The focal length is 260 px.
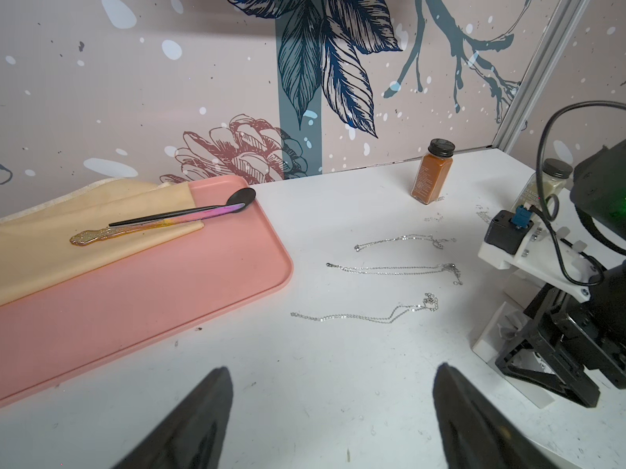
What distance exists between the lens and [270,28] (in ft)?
1.339

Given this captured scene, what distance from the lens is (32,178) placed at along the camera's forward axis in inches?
16.16

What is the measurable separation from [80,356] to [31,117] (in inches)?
12.11

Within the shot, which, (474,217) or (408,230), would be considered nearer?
(408,230)

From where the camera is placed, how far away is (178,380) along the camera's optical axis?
0.877 ft

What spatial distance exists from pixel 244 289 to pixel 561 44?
2.782 feet

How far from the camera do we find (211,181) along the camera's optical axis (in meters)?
0.490

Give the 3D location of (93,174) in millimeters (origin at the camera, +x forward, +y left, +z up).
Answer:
(436, 341, 88)

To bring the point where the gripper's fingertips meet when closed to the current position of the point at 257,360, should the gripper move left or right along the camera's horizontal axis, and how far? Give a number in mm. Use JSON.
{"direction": "left", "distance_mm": 64}

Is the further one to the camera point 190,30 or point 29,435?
point 190,30

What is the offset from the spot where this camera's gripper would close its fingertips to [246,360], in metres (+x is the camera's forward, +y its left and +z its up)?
(0.186, 0.075, -0.073)

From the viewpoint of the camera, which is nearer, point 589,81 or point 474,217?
point 474,217

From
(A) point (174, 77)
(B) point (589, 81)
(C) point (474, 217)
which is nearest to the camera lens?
(A) point (174, 77)

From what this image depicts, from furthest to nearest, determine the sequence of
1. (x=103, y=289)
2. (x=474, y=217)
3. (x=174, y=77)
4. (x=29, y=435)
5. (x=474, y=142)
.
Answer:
(x=474, y=142) > (x=474, y=217) > (x=174, y=77) > (x=103, y=289) > (x=29, y=435)

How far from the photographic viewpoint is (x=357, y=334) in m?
0.305

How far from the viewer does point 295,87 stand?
472 mm

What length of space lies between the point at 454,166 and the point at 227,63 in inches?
20.54

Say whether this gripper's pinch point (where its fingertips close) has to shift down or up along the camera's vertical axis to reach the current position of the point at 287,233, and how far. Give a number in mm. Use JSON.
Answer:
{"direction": "up", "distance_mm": 50}

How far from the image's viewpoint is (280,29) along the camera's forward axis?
16.29 inches

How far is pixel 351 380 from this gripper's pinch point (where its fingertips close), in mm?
200

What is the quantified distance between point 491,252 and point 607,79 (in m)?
0.606

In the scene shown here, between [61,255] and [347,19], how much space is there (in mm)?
529

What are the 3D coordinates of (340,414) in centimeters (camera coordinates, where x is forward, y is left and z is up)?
(24.9, -2.7, -15.8)

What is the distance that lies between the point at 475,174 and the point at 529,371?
46.7 cm

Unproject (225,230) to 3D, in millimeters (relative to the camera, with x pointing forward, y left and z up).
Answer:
(413, 132, 7)

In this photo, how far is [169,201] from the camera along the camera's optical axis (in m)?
0.433

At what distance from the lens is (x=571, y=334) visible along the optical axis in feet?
0.661
